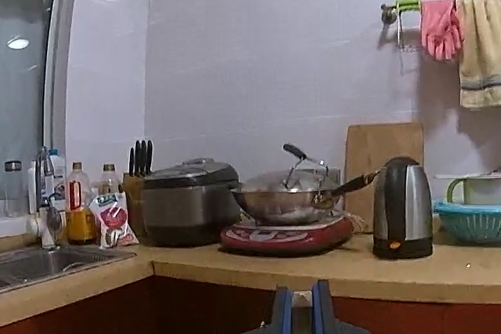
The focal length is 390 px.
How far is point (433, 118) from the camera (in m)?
1.205
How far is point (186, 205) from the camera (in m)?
1.081
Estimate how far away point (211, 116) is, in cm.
152.4
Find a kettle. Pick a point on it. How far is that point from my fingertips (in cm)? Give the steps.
Where the fingertips would meet: pixel (300, 300), depth ≈ 13.1 cm
Kettle: pixel (403, 222), depth ≈ 86.2 cm
Ahead = object depth - fingertip depth = 86.2 - 13.1 = 73.1 cm
Right of the fingertips ≈ 23.0 cm
Down from the fingertips ≈ 2.1 cm
Distance = sqrt(ahead^2 + right^2 + down^2) = sqrt(73.1^2 + 23.0^2 + 2.1^2) = 76.7 cm
